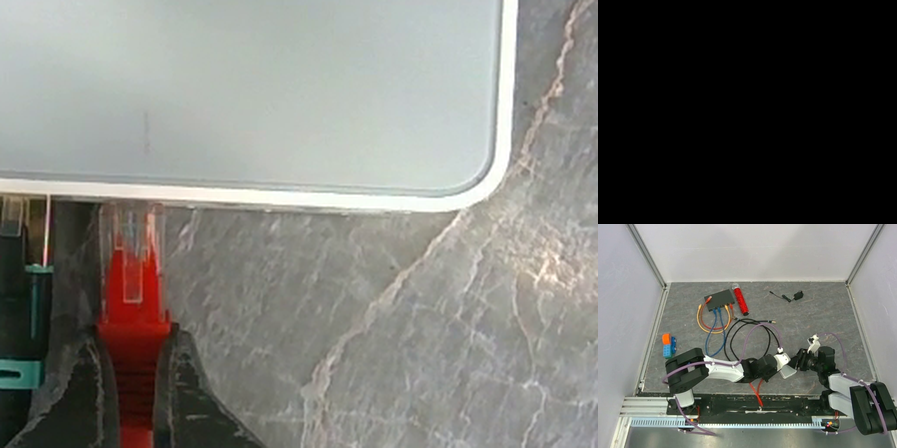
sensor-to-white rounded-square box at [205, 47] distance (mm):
122
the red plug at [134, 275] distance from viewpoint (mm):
132
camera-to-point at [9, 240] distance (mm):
127
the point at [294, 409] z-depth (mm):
154
